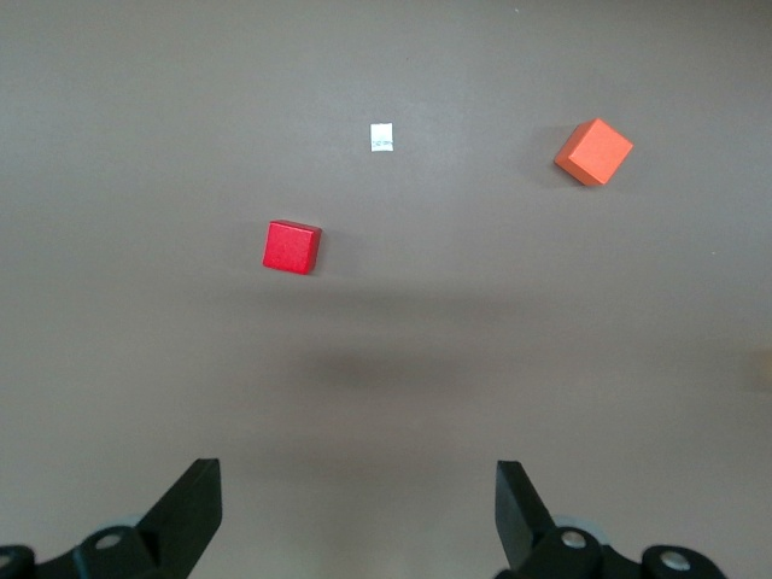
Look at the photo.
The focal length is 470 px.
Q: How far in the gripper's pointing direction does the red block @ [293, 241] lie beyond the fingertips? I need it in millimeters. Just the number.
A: 349
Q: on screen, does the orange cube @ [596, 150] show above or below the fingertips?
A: Above.
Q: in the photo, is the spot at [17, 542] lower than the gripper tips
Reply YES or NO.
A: YES.
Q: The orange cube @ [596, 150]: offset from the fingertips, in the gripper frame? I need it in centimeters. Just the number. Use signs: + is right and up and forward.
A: (22.2, 18.3, 33.1)
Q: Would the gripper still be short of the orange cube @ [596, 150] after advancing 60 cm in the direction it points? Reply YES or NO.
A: NO.
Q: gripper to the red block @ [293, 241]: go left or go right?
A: left
